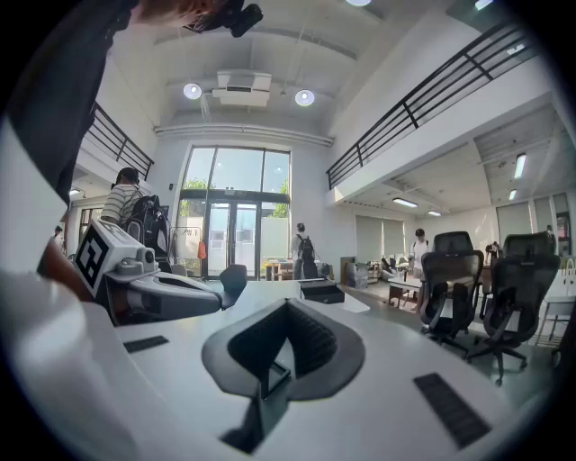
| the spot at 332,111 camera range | 12.1 ft |
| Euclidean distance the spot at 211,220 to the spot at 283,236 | 7.7 ft |
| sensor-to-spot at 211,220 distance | 12.7 ft |
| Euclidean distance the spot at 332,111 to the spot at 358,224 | 14.1 ft |
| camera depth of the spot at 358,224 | 16.1 ft |
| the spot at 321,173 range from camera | 15.2 ft |
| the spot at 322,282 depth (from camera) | 3.0 ft |
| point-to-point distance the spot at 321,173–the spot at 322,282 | 15.0 ft |
